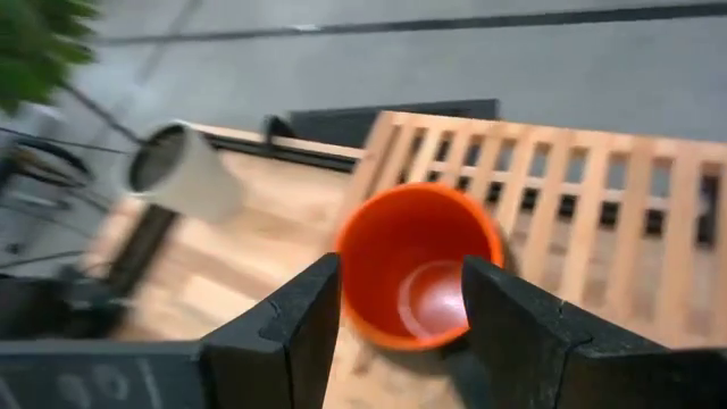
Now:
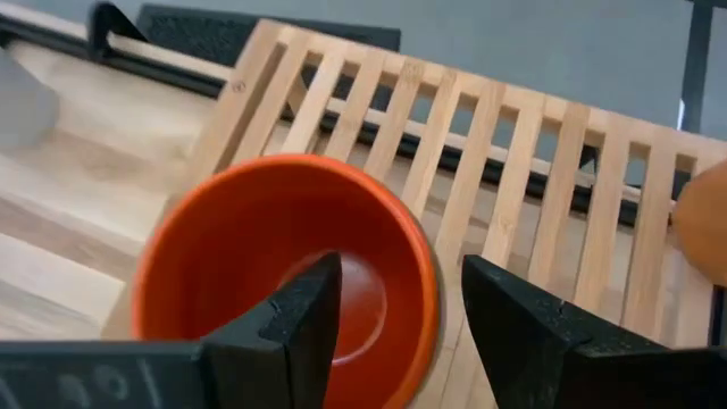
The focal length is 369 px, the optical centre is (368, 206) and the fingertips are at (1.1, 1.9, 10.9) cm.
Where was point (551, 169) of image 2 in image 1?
[622, 197]
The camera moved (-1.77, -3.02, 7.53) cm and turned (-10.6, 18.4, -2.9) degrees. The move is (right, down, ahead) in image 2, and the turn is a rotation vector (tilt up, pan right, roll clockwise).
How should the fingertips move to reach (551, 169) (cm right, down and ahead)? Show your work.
Same point in image 1: (622, 197)
Lens distortion: small
Without the rotation = (622, 197) rotated by (10.6, -18.4, 2.9) degrees = (479, 142)
Parallax in x = 479 - 551 = -72 px
Pixels from centre = 479 - 368 = 111 px
Depth = (focal length * move right - pixels from centre * move ahead) / parallax = (369 * (-1.77) - 111 * 7.53) / (-72) = (-653.13 - 835.83) / (-72) = -1488.96 / (-72) = 20.7 cm
Right of the camera = (x - centre x) * depth / focal length = (551 - 368) * 20.7 / 369 = 10.3 cm
Down from the camera = (y - centre y) * depth / focal length = (169 - 206) * 20.7 / 369 = -2.1 cm
From the fingertips = (right, down, depth) - fingertips = (10.3, -2.1, 20.7) - (1.1, 1.9, 10.9) = (9.2, -4.0, 9.8) cm
If I closed now, would that point be between the fingertips? no
